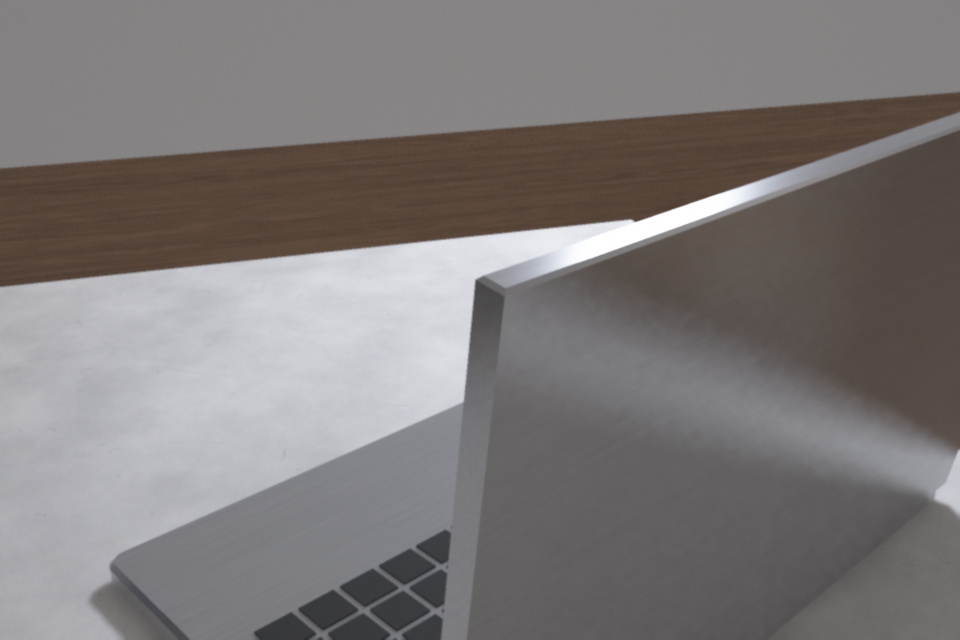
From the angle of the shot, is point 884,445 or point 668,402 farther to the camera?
point 884,445

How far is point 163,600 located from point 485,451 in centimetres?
23.7

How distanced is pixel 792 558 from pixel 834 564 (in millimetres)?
49

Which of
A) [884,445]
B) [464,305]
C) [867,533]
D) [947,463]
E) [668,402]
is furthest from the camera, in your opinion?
[464,305]

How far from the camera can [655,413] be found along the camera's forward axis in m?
0.25

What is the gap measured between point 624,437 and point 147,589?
9.39 inches

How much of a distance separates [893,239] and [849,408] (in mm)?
63

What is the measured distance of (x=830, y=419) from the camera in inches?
13.07

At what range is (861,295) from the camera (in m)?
0.31

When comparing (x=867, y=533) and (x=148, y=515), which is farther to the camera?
(x=148, y=515)

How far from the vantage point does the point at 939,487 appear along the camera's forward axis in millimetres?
464

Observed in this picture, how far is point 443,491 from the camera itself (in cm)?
46.1

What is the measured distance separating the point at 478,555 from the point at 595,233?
2.053 feet

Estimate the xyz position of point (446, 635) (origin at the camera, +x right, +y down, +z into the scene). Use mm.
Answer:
(-8, 72, 237)

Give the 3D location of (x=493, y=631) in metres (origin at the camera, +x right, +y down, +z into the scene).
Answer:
(0.003, 0.072, 0.238)

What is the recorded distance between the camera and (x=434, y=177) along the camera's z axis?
13.640 ft

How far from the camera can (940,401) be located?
40.9cm

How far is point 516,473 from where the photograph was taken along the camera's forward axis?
0.22 meters

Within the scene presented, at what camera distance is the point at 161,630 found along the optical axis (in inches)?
15.27

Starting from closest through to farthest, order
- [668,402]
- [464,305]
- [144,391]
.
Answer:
[668,402] < [144,391] < [464,305]

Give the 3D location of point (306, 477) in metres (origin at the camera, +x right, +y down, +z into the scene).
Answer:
(-0.079, 0.072, 0.473)

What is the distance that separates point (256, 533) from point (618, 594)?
20.4 centimetres
